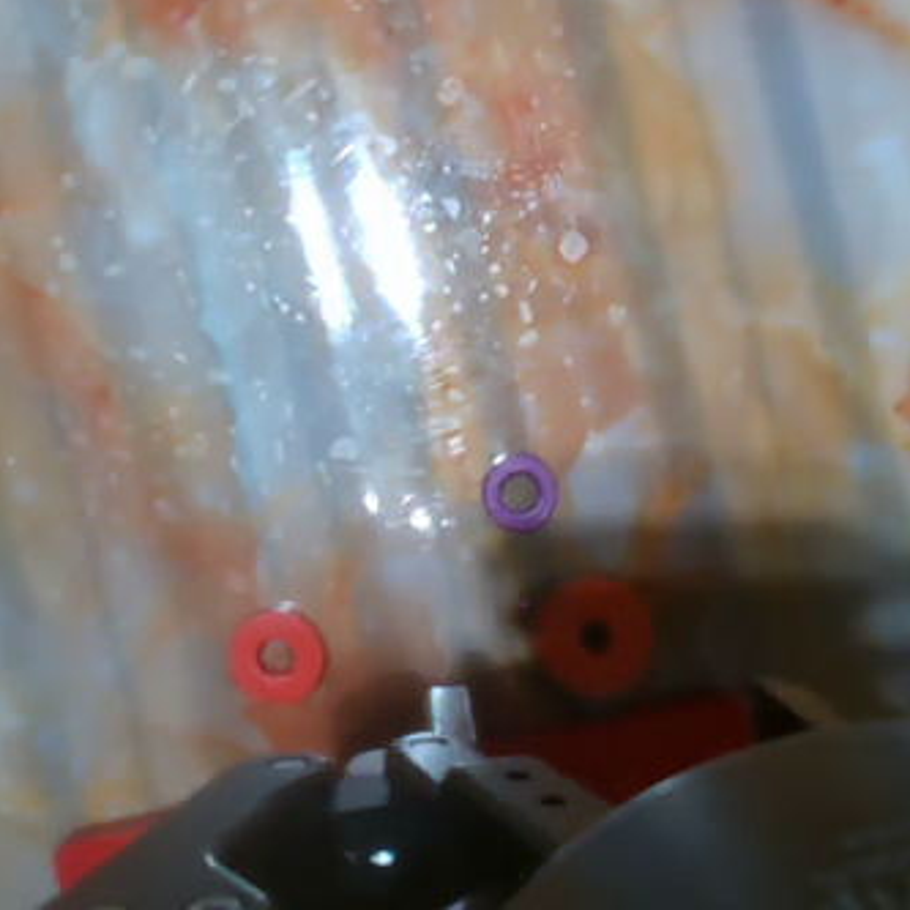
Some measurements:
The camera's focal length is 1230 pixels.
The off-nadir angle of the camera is 4 deg.
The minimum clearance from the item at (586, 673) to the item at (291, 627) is 5.6 centimeters.
